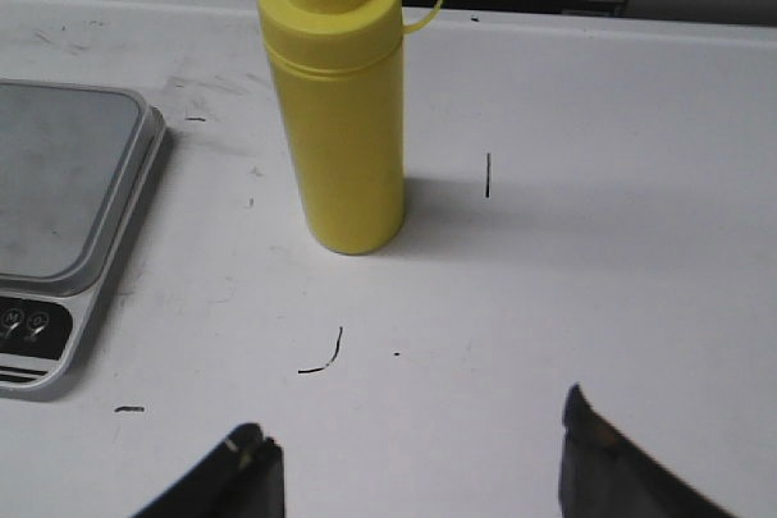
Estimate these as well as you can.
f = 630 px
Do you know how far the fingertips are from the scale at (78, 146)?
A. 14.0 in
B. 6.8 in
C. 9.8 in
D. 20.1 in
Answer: A
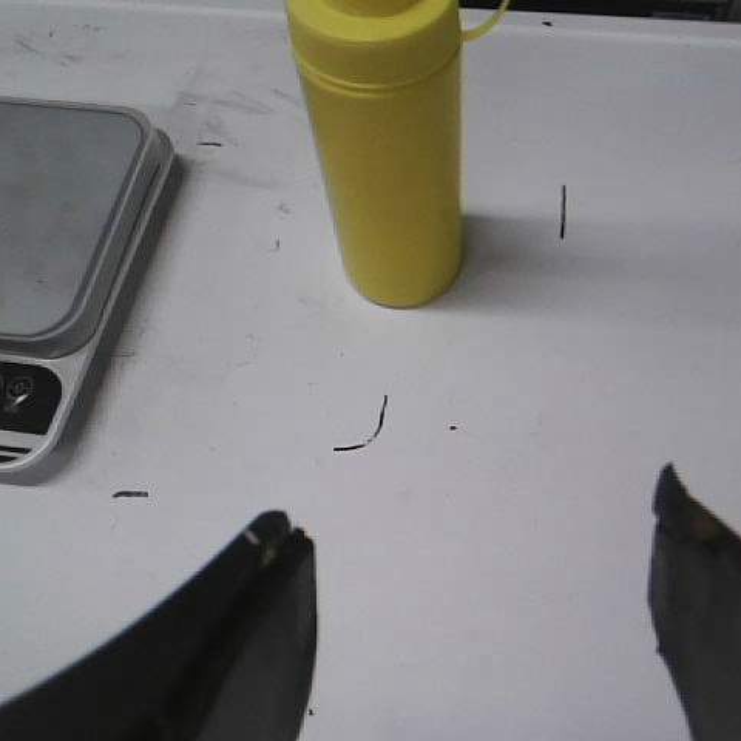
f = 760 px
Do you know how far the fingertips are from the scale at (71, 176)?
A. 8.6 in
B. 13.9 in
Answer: B
